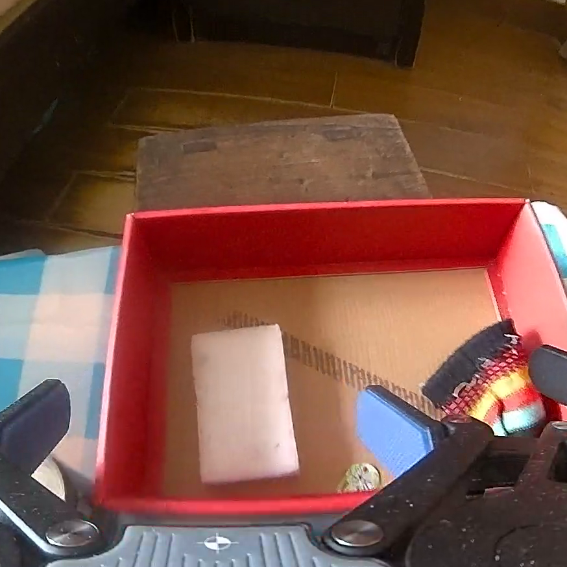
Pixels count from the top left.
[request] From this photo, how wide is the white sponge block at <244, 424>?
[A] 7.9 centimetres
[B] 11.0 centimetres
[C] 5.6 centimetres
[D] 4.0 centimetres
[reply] C
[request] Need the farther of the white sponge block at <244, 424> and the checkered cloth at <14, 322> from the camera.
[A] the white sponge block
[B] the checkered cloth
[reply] B
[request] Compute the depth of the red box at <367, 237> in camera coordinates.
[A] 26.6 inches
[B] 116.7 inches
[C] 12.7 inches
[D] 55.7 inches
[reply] C
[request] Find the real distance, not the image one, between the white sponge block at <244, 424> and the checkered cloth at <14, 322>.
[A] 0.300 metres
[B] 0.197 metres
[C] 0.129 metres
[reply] B
